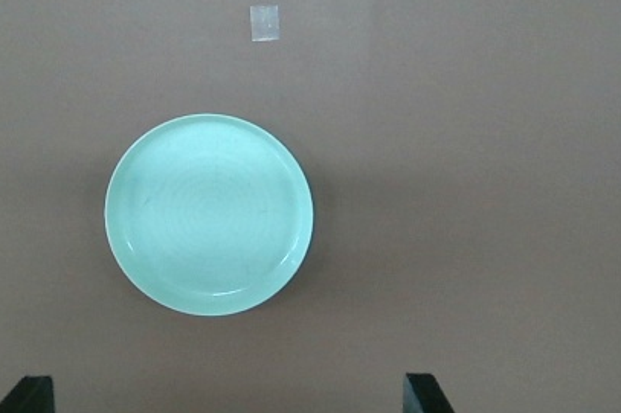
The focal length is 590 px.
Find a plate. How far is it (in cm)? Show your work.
Position in the image: (209, 203)
Opposite edges: (106, 214), (312, 214)
Span in the image = 312 − 106 = 206 px
Physical span ≈ 18.3 cm
Distance = focal length × physical span ÷ span in the image = 590 × 18.3 ÷ 206 = 52.4 cm
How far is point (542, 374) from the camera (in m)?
0.567
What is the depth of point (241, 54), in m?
0.515
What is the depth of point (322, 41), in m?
0.514
